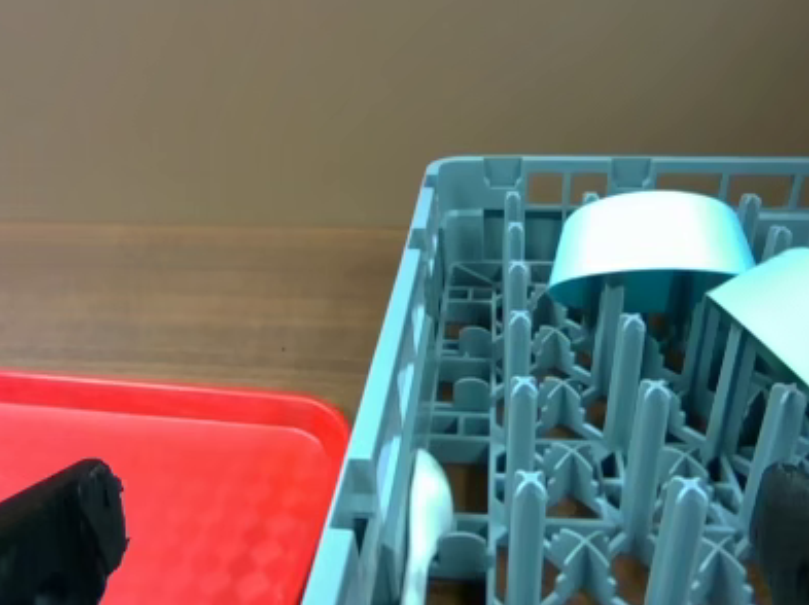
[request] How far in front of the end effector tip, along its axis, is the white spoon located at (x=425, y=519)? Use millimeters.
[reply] Approximately 129 millimeters.
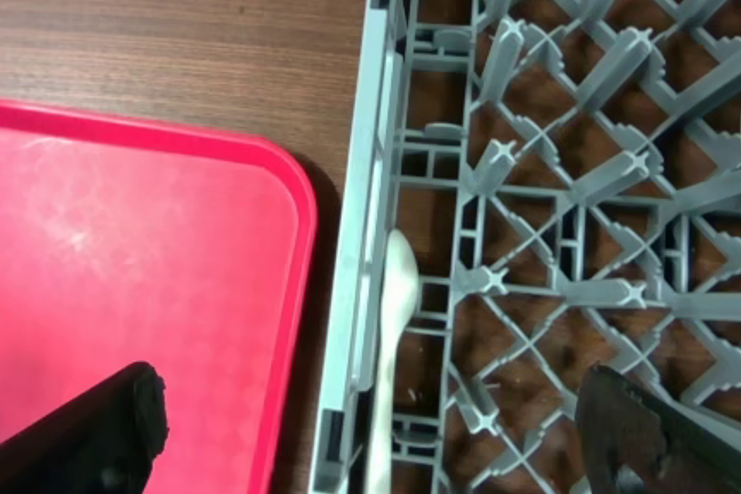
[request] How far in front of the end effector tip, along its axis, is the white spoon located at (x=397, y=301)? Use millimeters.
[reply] Approximately 143 millimeters.
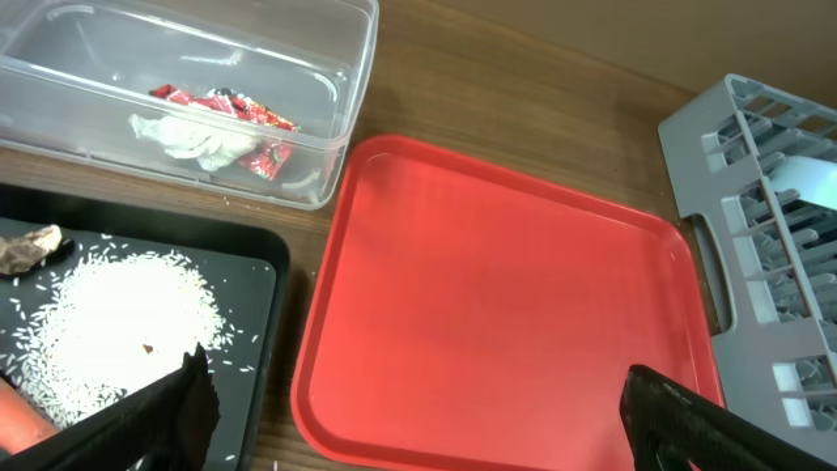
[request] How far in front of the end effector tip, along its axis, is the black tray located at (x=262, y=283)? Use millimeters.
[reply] Approximately 224 millimeters.
